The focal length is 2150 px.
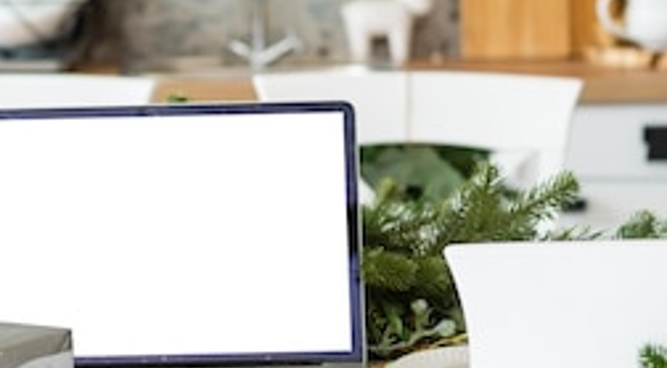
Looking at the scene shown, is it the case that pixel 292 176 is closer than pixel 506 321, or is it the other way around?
pixel 506 321

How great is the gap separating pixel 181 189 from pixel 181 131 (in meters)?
0.05

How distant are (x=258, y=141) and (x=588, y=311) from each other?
0.55 meters

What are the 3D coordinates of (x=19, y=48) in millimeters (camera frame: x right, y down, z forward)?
(-574, -248, 3934)

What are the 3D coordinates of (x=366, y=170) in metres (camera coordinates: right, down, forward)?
(0.04, -0.02, 2.97)

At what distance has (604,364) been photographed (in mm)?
1465

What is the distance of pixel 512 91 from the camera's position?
2.94 metres

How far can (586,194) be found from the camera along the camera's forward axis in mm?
3639

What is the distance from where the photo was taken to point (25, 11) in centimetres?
390

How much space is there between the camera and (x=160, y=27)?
415 centimetres

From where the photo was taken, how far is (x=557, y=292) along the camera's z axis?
145 cm

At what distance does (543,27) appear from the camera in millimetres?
4080

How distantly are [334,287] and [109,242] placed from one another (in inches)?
8.0

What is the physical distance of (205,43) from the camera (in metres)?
4.15

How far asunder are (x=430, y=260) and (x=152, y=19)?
87.2 inches

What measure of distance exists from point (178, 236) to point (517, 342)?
518mm

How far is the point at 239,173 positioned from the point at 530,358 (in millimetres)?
521

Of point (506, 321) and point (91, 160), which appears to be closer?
point (506, 321)

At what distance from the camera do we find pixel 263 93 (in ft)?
9.54

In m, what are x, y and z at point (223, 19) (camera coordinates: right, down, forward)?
(-0.21, -0.32, 4.15)
